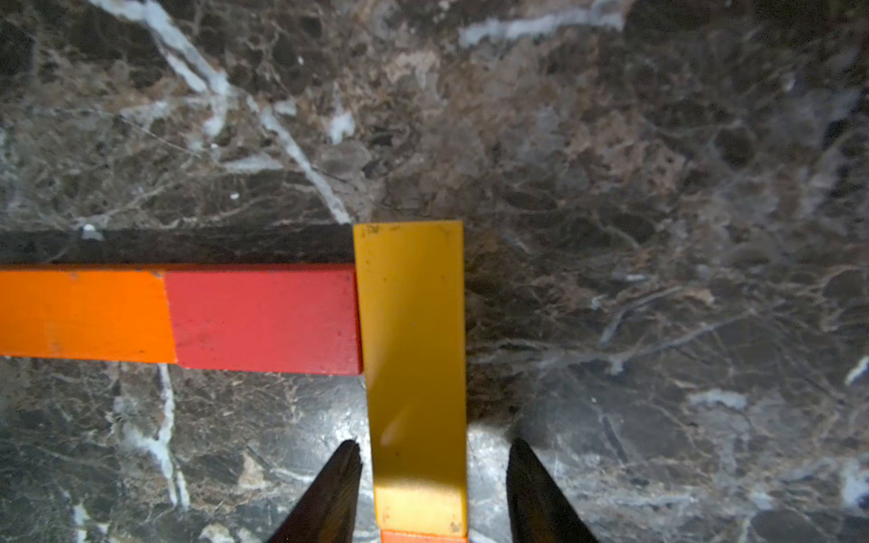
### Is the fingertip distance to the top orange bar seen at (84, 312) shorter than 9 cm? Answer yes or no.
No.

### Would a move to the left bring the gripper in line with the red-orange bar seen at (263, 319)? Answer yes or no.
Yes.

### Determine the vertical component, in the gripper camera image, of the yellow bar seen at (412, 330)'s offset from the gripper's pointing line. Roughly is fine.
4 cm up.

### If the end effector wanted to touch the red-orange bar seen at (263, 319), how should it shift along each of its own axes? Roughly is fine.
5 cm left, 4 cm up and 1 cm forward.

